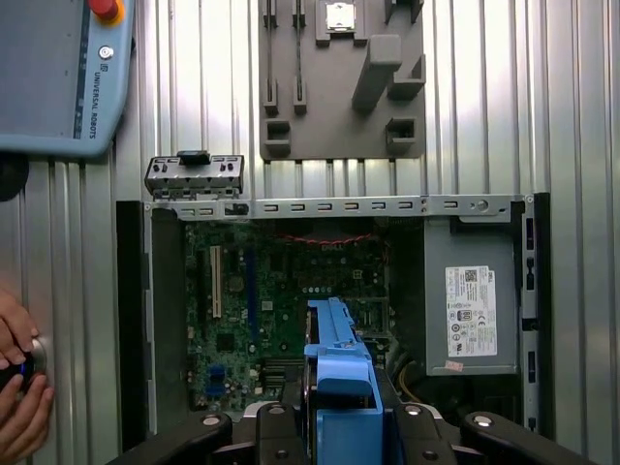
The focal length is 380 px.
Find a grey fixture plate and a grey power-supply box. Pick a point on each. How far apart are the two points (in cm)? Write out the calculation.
Grey fixture plate: pixel (339, 77), depth ≈ 47.7 cm
Grey power-supply box: pixel (470, 300), depth ≈ 32.8 cm
Difference in the image plane ≈ 27.3 cm
Depth difference = 47.7 − 32.8 = 14.9 cm
Straight-line distance = √(difference in the image plane² + depth difference²) = √(27.3² + 14.9²) = 31.1 cm
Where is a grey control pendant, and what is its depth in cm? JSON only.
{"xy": [58, 69], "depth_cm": 45.6}
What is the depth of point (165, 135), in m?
0.484
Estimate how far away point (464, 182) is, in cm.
48.3
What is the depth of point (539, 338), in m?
0.316
